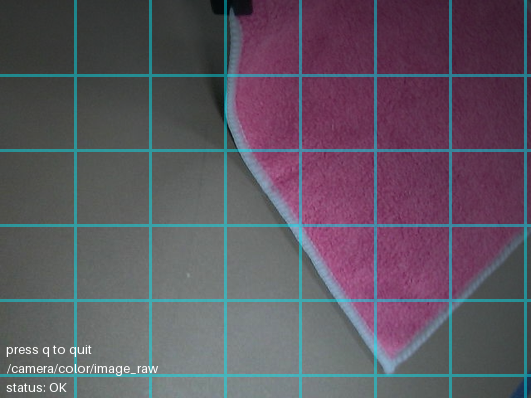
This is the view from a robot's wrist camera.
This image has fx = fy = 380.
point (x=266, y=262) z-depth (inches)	8.2
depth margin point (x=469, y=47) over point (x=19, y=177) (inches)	2.7
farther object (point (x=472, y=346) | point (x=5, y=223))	point (x=472, y=346)
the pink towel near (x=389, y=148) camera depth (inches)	8.9
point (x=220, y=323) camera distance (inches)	7.8
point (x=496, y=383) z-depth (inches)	9.6
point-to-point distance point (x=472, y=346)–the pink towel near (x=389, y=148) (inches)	5.4
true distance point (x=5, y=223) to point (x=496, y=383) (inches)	11.6
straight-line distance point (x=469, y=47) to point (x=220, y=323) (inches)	9.1
